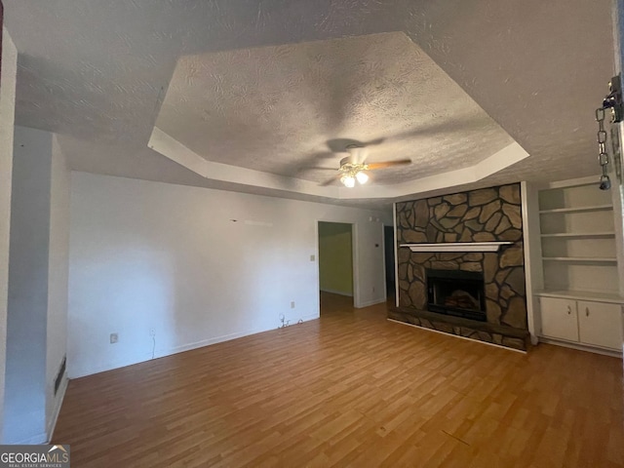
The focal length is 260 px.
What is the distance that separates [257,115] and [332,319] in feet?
13.3

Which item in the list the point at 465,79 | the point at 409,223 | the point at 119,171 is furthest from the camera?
the point at 409,223

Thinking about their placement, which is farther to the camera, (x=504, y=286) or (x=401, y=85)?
(x=504, y=286)

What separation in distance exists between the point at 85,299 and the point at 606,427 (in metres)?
5.00

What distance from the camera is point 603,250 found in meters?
3.60

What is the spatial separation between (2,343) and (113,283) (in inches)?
93.8

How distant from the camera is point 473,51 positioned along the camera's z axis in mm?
1206

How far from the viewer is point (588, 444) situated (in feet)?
6.04

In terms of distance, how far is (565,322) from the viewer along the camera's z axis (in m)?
3.50

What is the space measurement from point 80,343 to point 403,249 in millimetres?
5047

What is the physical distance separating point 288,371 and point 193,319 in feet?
5.39

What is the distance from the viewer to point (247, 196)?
4.31m

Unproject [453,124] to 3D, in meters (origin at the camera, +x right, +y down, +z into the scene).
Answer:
(1.30, -1.00, 2.37)

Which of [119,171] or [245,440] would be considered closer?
[245,440]

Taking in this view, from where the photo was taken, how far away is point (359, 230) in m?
6.00

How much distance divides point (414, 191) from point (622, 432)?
3.34 metres

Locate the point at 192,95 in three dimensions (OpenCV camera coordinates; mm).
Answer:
(-852, -991, 1850)

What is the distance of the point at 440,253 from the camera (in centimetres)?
456

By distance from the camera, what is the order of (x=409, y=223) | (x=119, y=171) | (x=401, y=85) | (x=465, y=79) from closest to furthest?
(x=465, y=79), (x=401, y=85), (x=119, y=171), (x=409, y=223)

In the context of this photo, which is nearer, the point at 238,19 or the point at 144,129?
the point at 238,19

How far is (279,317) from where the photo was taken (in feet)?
15.2

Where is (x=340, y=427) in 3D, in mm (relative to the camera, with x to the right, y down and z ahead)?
(224, 1504, 2016)

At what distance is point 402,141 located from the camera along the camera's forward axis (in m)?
2.75
